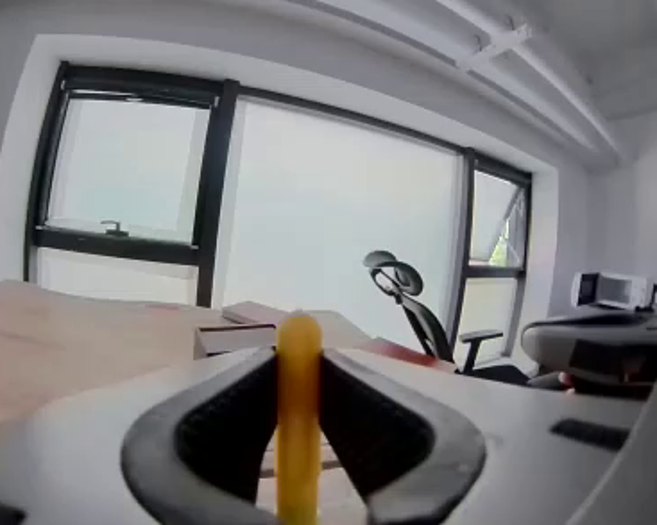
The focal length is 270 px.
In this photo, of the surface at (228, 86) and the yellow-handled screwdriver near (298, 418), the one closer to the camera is the yellow-handled screwdriver near (298, 418).
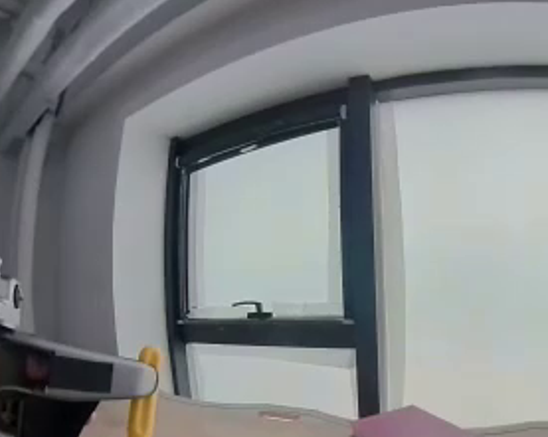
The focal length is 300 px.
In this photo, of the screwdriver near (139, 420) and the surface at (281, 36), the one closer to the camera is the screwdriver near (139, 420).
